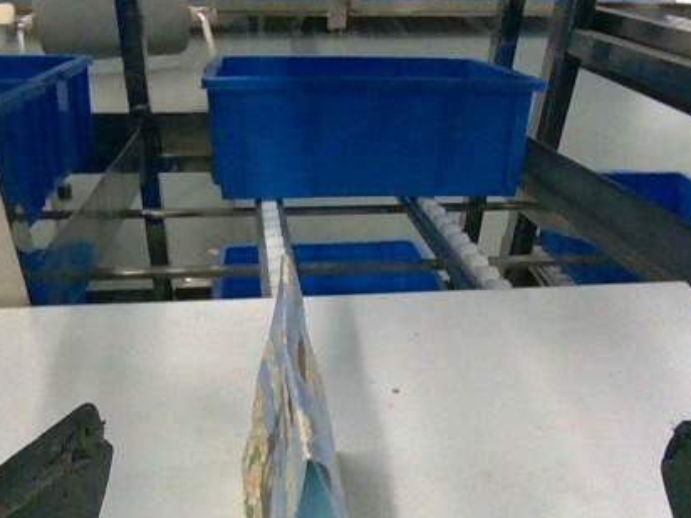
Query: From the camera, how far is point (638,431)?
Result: 451 millimetres
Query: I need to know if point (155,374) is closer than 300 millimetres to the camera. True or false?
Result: false
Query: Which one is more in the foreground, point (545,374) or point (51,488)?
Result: point (51,488)
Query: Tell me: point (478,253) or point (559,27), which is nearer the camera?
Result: point (478,253)
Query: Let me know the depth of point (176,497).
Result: 388 millimetres
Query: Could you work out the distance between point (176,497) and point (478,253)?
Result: 501 millimetres
